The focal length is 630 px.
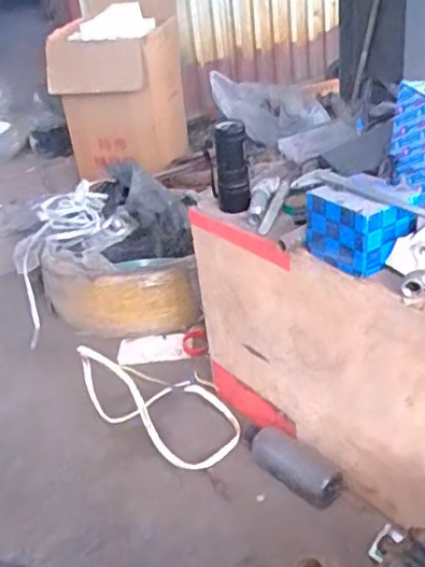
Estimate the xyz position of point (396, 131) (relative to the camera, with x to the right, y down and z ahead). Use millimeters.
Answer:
(262, -216, 870)

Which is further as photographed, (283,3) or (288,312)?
(283,3)

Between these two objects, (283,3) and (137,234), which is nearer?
(137,234)

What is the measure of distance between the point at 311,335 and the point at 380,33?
65.08 inches

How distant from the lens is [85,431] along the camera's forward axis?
1158mm

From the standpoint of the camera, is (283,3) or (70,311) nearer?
(70,311)

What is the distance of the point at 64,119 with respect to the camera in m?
1.98

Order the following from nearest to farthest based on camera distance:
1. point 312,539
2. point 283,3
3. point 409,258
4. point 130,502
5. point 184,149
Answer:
point 409,258, point 312,539, point 130,502, point 184,149, point 283,3

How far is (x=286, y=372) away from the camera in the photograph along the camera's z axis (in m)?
1.02

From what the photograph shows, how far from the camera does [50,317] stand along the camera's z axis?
1430 mm

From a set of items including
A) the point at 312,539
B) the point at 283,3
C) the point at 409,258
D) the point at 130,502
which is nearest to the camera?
the point at 409,258

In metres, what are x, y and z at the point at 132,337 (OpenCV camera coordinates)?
(-0.171, 0.115, 1.373)

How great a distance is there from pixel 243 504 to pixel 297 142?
627 mm

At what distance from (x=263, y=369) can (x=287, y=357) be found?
0.07 m

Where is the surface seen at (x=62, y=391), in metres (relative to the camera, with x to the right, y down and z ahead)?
(-0.283, 0.203, 1.224)

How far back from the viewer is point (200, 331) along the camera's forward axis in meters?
1.35

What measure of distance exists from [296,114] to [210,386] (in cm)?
113.1

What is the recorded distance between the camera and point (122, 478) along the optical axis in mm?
1081

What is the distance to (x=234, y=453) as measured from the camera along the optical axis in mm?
1086

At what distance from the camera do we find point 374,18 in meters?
2.15

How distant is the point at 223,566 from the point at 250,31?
2.25m

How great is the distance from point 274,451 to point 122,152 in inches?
44.93

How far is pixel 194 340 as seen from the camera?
1.33m
